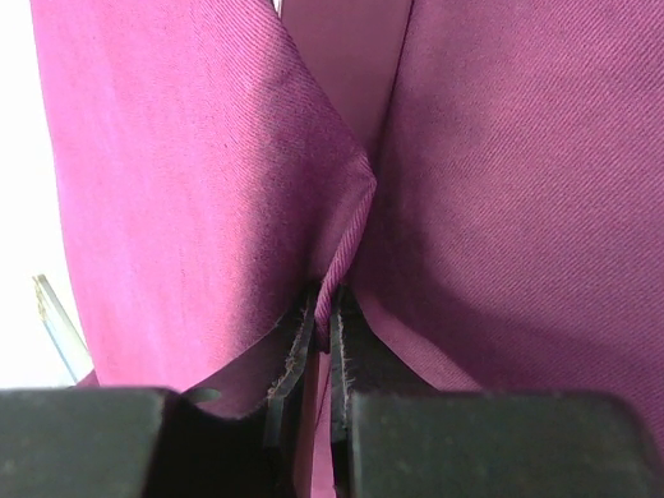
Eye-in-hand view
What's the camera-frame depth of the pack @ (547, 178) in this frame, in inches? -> In this image, the depth of the pack @ (547, 178) is roughly 4.2 inches.
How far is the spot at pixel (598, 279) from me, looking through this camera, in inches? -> The spot at pixel (598, 279) is at a depth of 4.1 inches.
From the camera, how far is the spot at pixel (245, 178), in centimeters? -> In camera coordinates, the spot at pixel (245, 178) has a depth of 11.7 centimeters.
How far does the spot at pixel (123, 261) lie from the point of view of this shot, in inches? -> In this image, the depth of the spot at pixel (123, 261) is roughly 7.9 inches.
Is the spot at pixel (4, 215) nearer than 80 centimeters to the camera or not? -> yes
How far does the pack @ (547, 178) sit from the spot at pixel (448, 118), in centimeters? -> The actual distance between the spot at pixel (448, 118) and the pack @ (547, 178) is close to 2.9 centimeters.
